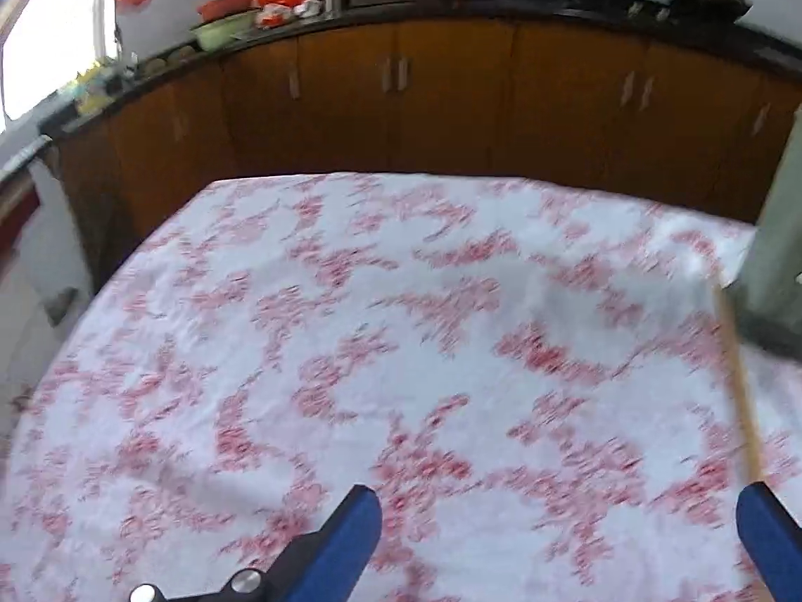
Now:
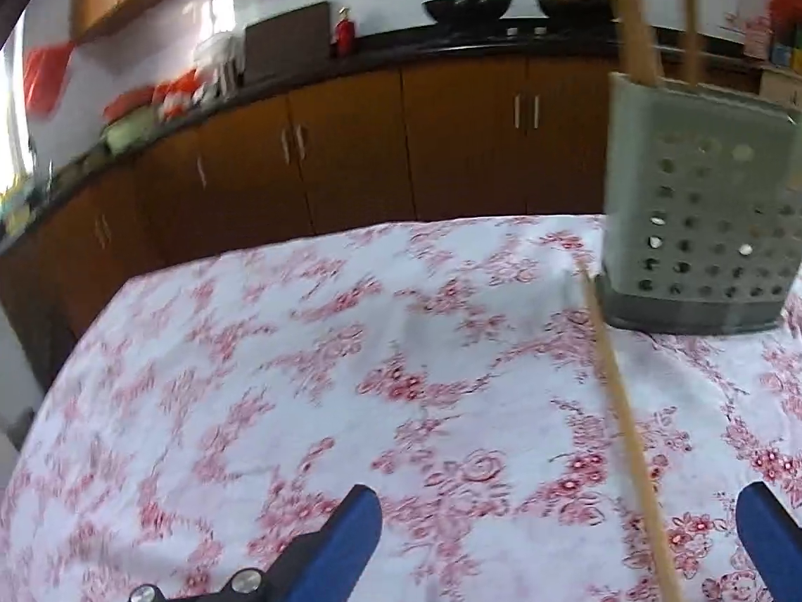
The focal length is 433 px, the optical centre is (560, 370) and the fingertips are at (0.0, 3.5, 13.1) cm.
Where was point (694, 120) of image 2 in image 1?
out of view
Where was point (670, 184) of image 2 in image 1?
out of view
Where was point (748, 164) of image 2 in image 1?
out of view
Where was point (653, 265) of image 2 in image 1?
[793, 297]
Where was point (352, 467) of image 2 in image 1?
[487, 431]
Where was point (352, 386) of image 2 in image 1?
[488, 344]
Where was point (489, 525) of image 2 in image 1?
[623, 513]
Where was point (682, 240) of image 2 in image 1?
out of view
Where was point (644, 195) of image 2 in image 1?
out of view
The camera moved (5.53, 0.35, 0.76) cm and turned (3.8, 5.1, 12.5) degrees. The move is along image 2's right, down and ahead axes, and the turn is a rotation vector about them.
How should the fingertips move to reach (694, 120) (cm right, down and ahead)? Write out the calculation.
In image 1: out of view, so can't triangulate
Estimated depth ~ 17.3 cm
Right of the camera ~ 6.3 cm
Down from the camera ~ -11.8 cm
Offset = (right, down, depth) - fingertips = (6.3, -11.8, 17.3) - (0.0, 3.5, 13.1) = (6.3, -15.3, 4.2) cm
Between the fingers? no
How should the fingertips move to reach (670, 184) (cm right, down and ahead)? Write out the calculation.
In image 1: out of view, so can't triangulate
Estimated depth ~ 19.9 cm
Right of the camera ~ 5.5 cm
Down from the camera ~ -9.4 cm
Offset = (right, down, depth) - fingertips = (5.5, -9.4, 19.9) - (0.0, 3.5, 13.1) = (5.5, -12.9, 6.8) cm
Between the fingers? no
